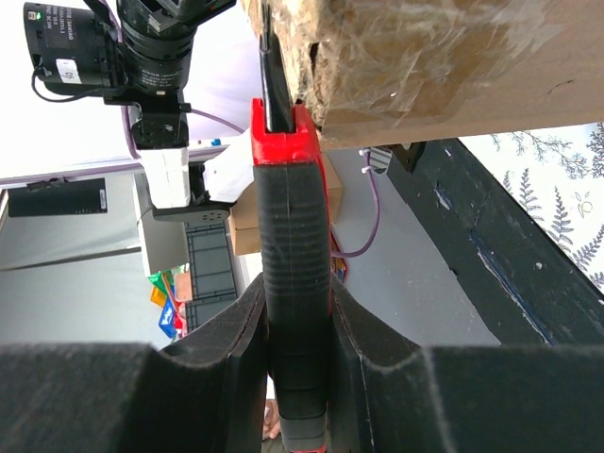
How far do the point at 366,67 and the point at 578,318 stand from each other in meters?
0.279

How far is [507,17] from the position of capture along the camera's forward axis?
87 mm

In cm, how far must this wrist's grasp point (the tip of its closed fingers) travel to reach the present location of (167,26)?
19.7

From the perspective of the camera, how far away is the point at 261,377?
4.07 inches

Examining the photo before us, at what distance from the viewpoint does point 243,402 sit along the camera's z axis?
0.075 metres

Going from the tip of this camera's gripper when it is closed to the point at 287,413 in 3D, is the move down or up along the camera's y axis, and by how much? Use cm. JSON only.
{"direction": "down", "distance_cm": 3.5}

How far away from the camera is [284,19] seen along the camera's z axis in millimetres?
93

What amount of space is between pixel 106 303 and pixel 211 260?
829 mm

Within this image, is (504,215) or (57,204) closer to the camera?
(504,215)

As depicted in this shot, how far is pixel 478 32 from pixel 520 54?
0.020 meters

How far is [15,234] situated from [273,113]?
355.2cm

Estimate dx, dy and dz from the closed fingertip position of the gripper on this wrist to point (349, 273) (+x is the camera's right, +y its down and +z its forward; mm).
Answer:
(97, 66, 599)

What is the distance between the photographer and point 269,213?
0.092m

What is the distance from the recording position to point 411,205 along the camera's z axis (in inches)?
18.72

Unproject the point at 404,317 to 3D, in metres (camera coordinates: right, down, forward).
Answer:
(0.150, 0.128, 0.544)

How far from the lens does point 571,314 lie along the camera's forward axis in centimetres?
27.6

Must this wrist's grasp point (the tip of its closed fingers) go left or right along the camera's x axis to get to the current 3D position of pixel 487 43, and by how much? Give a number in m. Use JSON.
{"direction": "right", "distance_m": 0.049}

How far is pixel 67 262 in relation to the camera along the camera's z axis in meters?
2.771

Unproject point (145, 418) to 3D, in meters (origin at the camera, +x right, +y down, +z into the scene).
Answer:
(-0.016, 0.020, 0.038)

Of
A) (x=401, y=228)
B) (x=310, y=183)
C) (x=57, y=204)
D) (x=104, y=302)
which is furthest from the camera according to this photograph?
(x=104, y=302)

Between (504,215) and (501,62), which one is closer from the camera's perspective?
(501,62)

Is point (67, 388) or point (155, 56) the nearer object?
point (67, 388)

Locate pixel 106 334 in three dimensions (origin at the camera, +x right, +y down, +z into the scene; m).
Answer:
(-1.347, 0.713, 2.524)

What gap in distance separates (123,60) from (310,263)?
312mm

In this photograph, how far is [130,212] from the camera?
3010 mm

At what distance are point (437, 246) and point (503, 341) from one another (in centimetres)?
12.5

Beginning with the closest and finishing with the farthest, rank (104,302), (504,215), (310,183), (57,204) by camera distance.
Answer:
(310,183) < (504,215) < (57,204) < (104,302)
